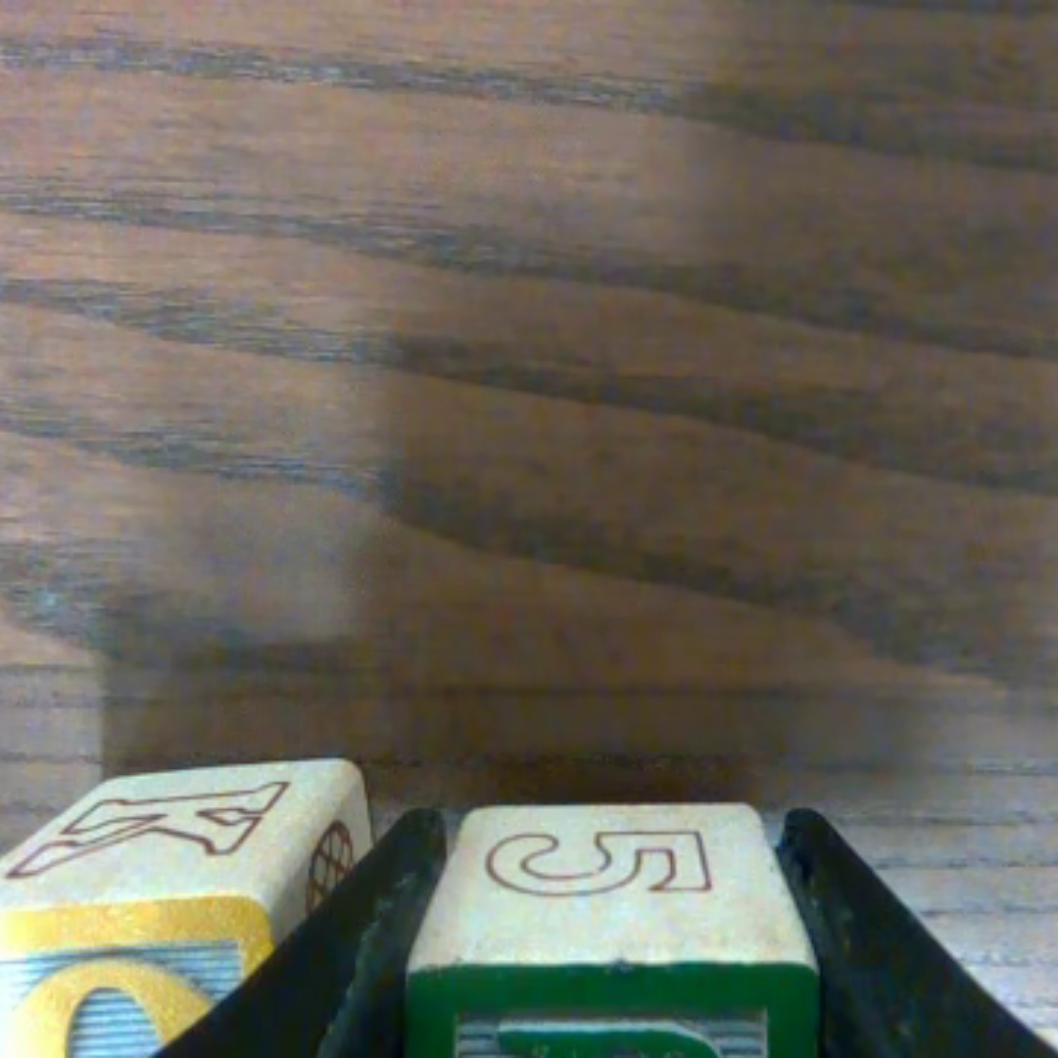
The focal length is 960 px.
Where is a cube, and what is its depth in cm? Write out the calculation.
Position in the image: (612, 944)
Opposite edges: (424, 931), (803, 931)
Span in the image = 803 - 424 = 379 px
Real span ≈ 2.9 cm
Depth = focal length × real span / span in the image = 960 × 2.9 / 379 = 7.3 cm
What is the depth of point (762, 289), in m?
0.098
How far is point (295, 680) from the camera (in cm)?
10.4
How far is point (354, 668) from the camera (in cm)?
10.4
